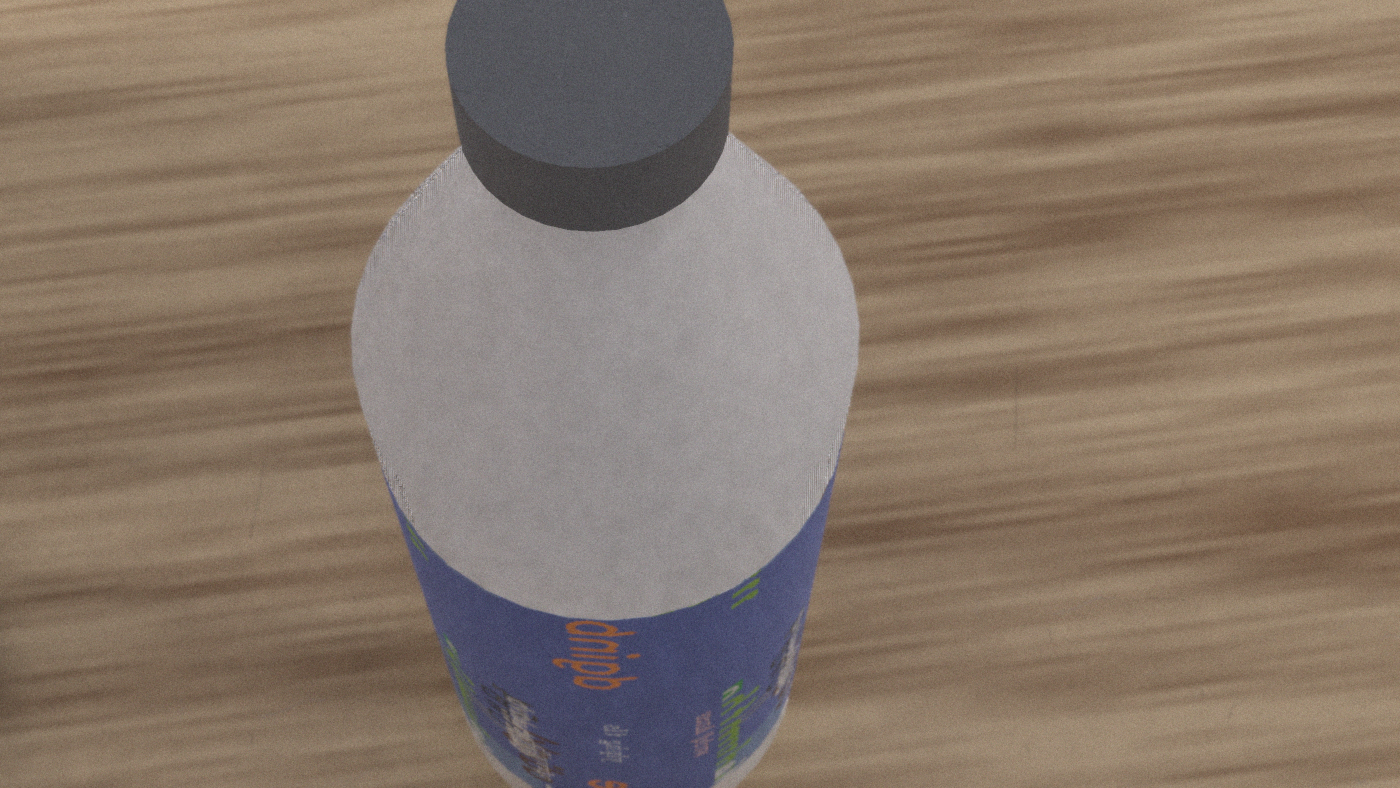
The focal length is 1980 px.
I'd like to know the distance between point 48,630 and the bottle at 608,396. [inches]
8.4 in.

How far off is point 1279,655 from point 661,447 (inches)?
8.3 in.

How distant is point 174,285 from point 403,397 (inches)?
8.0 in.

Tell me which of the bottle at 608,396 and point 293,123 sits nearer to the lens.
The bottle at 608,396.

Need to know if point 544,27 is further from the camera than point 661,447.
No.

